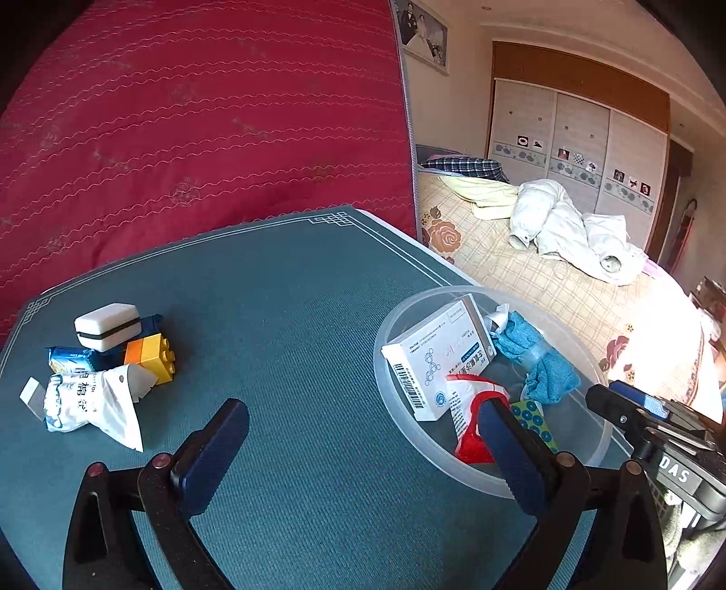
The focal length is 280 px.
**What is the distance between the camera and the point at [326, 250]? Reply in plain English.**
The estimated depth of the point at [326, 250] from the camera is 40.4 centimetres.

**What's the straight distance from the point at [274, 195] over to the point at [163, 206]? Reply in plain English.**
As the crow flies, the point at [274, 195] to the point at [163, 206] is 24.2 centimetres.

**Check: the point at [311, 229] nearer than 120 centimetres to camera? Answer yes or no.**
yes

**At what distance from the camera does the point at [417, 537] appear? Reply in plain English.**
The distance between the lens and the point at [417, 537] is 13.0 centimetres.

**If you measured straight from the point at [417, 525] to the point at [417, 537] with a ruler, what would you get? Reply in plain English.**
The distance from the point at [417, 525] to the point at [417, 537] is 0.8 centimetres.

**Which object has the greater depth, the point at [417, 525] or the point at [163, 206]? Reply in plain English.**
Of the point at [417, 525] and the point at [163, 206], the one with the larger depth is the point at [163, 206].

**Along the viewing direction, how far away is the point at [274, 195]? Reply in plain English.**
The estimated depth of the point at [274, 195] from the camera is 53.8 centimetres.

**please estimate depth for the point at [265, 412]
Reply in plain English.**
The point at [265, 412] has a depth from the camera of 19.4 centimetres.

